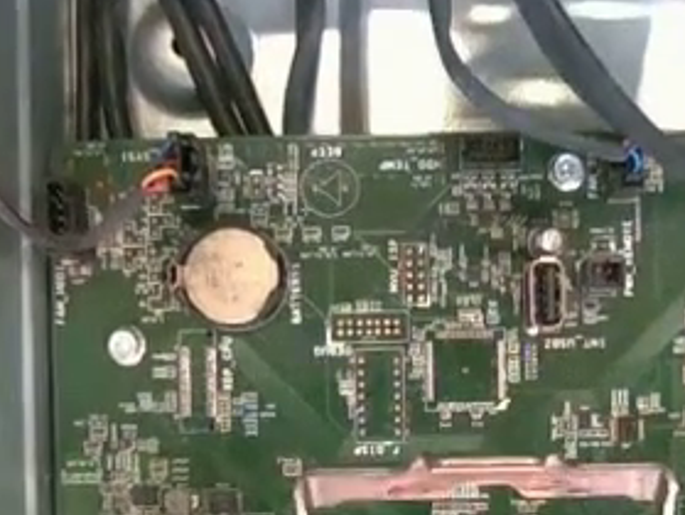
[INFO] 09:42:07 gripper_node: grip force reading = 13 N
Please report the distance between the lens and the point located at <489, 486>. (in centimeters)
20.1 cm
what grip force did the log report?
13 N
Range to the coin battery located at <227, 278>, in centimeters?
20.6 cm
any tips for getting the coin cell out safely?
Power off first, then pry gently with a plastic tool
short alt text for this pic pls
Green circuit board inside a metal case
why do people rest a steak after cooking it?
So the juices redistribute
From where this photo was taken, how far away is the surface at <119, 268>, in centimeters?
21.5 cm
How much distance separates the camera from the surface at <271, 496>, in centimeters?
20.6 cm
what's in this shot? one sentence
A green circuit board with a round coin battery, connectors and chips sits in a metal case, with dark cables running along the top.
